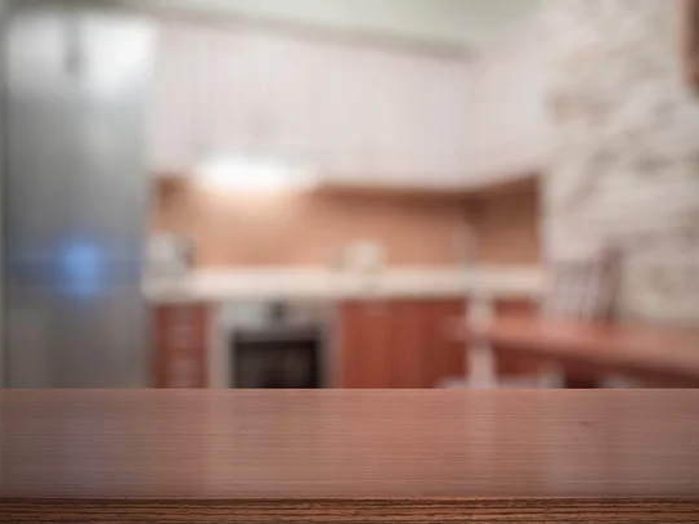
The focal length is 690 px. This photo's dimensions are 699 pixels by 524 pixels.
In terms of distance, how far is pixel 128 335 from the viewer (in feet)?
10.6

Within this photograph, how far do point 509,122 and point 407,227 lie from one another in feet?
3.64

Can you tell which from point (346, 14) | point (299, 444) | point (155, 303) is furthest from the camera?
point (346, 14)

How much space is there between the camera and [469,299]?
4465 mm

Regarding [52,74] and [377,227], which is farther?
[377,227]

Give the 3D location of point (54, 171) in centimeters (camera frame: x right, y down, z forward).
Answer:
(-134, -41, 310)

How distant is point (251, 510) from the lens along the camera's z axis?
0.91ft

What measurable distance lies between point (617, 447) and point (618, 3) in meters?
2.88

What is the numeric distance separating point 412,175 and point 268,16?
139 cm

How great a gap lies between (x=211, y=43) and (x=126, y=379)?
2.11 metres

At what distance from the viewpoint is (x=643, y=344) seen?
6.33 feet

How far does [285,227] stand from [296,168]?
1.79 feet

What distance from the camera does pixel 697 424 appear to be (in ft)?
1.36

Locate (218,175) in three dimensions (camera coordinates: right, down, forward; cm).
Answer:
(-81, -54, 425)

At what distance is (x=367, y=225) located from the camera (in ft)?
16.1

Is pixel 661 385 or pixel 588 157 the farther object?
pixel 588 157

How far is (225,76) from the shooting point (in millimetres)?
4192

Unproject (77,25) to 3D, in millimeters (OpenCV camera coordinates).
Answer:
(-1258, -1097, 3172)

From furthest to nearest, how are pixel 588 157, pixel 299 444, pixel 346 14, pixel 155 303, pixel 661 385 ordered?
pixel 346 14 > pixel 155 303 > pixel 588 157 > pixel 661 385 > pixel 299 444

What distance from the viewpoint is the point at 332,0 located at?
14.6ft

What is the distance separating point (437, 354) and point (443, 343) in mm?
84

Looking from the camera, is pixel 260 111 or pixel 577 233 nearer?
pixel 577 233

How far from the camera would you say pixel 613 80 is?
2.85 meters
